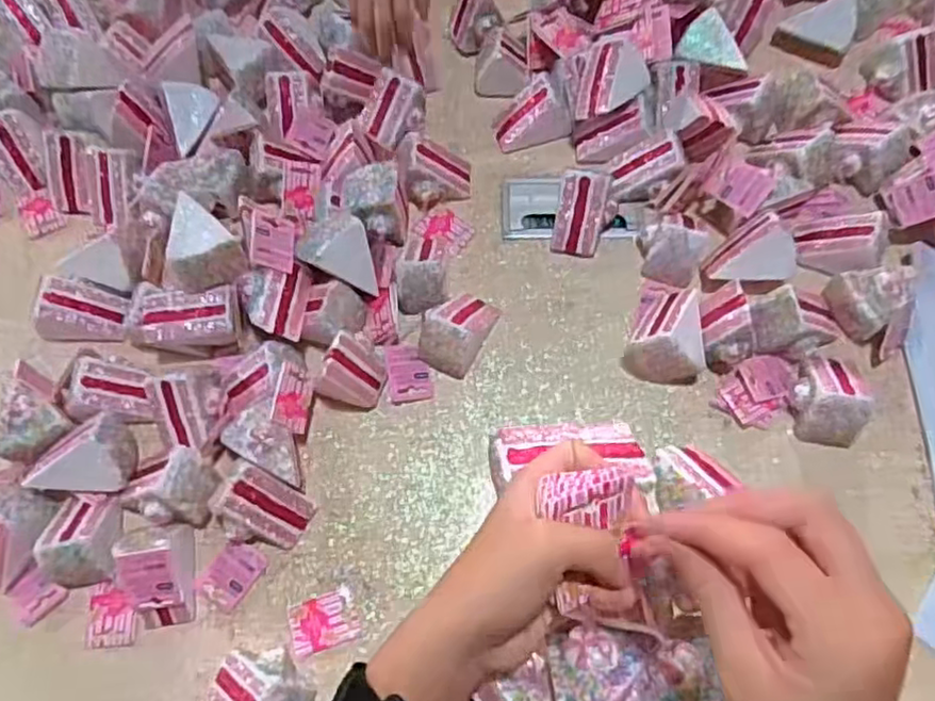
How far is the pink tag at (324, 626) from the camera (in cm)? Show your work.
Opposite edges: (290, 634), (356, 610)
True size: about 6.3 cm
Size in pixels = sqrt((356 - 290)^2 + (634 - 610)^2) = 70 px
Focal length: about 700 px
Depth = focal length * true size / size in pixels = 700 * 6.3 / 70 = 63.0 cm
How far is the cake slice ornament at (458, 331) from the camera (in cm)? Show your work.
Opposite edges: (473, 296), (432, 368)
True size: about 8.3 cm
Size in pixels = sqrt((473 - 432)^2 + (368 - 296)^2) = 83 px
Depth = focal length * true size / size in pixels = 700 * 8.3 / 83 = 70.0 cm
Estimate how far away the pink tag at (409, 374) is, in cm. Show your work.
Opposite edges: (407, 344), (407, 403)
True size: about 6.0 cm
Size in pixels = 403 - 344 = 59 px
Depth = focal length * true size / size in pixels = 700 * 6.0 / 59 = 71.2 cm
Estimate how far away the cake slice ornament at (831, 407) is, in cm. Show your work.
Opposite edges: (830, 357), (830, 446)
True size: about 8.6 cm
Size in pixels = 446 - 357 = 89 px
Depth = focal length * true size / size in pixels = 700 * 8.6 / 89 = 67.6 cm
